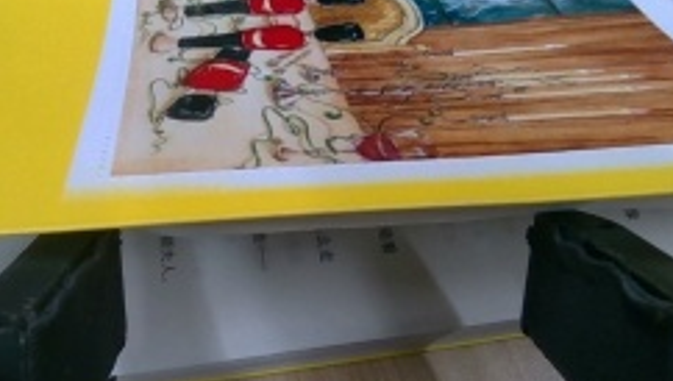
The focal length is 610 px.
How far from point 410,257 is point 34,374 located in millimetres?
92

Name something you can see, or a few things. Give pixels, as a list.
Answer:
- slightly raised cover (407, 48)

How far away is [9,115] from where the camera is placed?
0.298 ft

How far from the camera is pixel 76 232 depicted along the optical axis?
0.257 ft

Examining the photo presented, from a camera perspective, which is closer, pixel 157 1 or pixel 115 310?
pixel 115 310

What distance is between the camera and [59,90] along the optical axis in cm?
9.6

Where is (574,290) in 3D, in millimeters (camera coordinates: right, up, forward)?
(32, -14, 85)

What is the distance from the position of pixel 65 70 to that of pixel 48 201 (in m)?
0.034

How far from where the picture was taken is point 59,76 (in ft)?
0.327

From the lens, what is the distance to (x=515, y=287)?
138 mm

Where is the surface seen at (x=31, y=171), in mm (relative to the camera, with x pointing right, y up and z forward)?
(-43, 3, 82)

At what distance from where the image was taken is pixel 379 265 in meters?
0.137

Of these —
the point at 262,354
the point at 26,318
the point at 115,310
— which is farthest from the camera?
the point at 262,354

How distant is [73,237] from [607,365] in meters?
0.071

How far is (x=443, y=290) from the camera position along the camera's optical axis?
136mm

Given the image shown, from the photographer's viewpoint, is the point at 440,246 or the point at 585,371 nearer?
the point at 585,371

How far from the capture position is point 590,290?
8.2 centimetres
